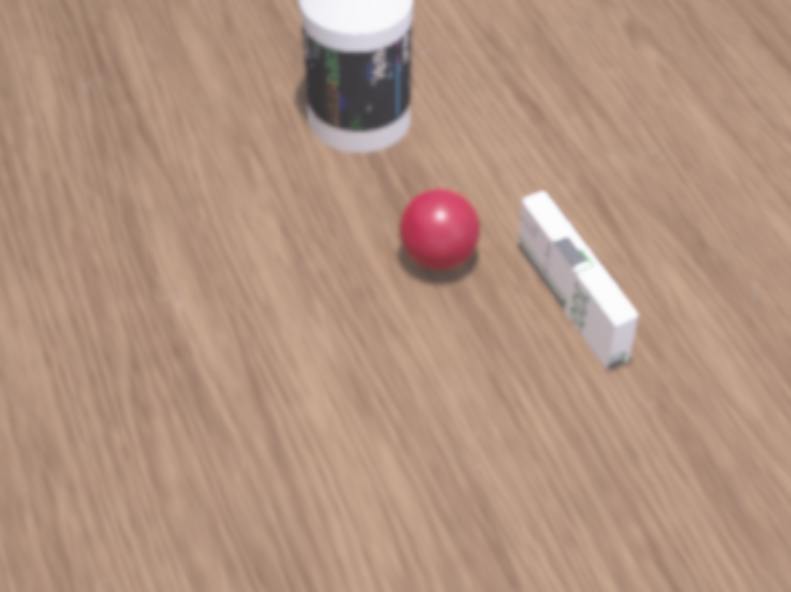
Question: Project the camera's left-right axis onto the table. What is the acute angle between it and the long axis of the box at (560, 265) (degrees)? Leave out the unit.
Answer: 64

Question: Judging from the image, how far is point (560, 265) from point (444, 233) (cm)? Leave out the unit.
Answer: 5.7

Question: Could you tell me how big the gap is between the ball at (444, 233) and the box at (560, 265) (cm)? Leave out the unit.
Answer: 2.0

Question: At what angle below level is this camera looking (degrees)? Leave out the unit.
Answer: 51

